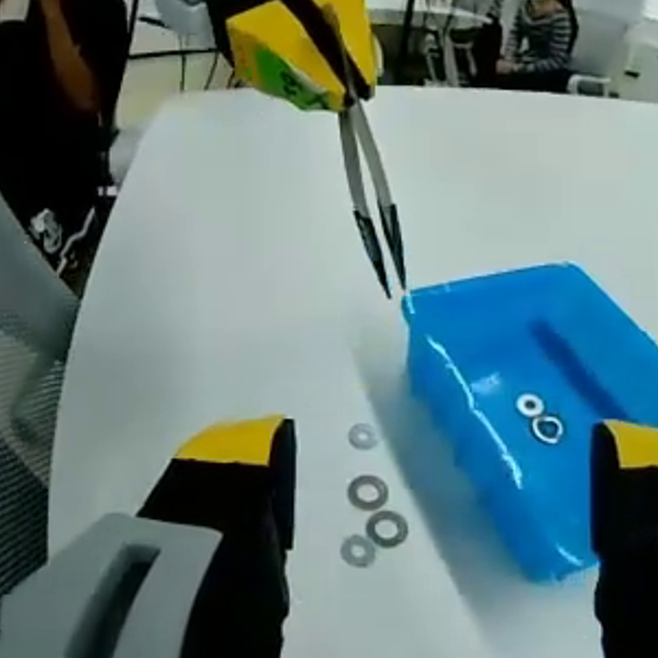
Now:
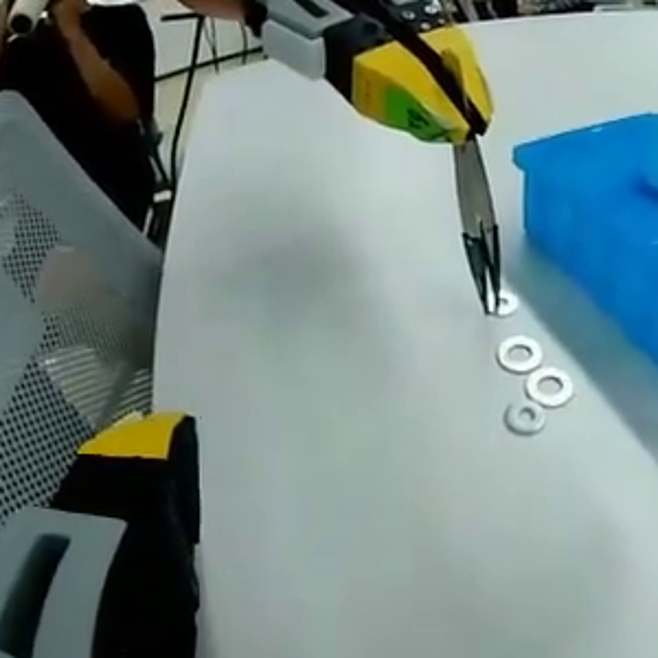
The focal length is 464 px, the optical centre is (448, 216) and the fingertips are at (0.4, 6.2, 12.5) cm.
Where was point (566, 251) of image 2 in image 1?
[435, 401]
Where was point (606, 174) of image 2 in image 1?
[499, 323]
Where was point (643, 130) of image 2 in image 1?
[548, 281]
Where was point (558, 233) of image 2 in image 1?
[428, 385]
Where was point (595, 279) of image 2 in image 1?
[455, 435]
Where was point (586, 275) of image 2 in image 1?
[448, 427]
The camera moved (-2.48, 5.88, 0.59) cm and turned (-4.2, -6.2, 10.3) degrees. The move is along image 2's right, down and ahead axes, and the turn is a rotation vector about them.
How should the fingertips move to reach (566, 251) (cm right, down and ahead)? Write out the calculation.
Match in image 1: (435, 401)
Lens distortion: too large to triangulate
Estimated depth: about 22.5 cm
Right of the camera: about 5.9 cm
Down from the camera: about 1.7 cm
From the fingertips = (right, down, depth) - fingertips = (5.9, 1.7, 22.5) - (0.4, 6.2, 12.5) = (5.5, -4.5, 10.0) cm
Between the fingers? no
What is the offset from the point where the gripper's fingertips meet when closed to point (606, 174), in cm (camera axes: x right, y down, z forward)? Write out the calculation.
Match in image 1: (499, 323)
Lens distortion: small
Corrected for the turn = (499, 323) rotated by (4.2, 6.2, -10.3) degrees = (565, 274)
Parallax in y = 274 - 174 = 100 px
Pixels from centre = 274 - 216 = 58 px
Depth = (focal length * move down - pixels from centre * move ahead) / parallax = (464 * 5.88 - 58 * 0.59) / 100 = (2728.32 - 34.22) / 100 = 2694.1 / 100 = 26.9 cm
Right of the camera: about 9.6 cm
Down from the camera: about -2.6 cm
From the fingertips = (right, down, depth) - fingertips = (9.6, -2.6, 26.9) - (0.4, 6.2, 12.5) = (9.2, -8.8, 14.4) cm
Between the fingers? no
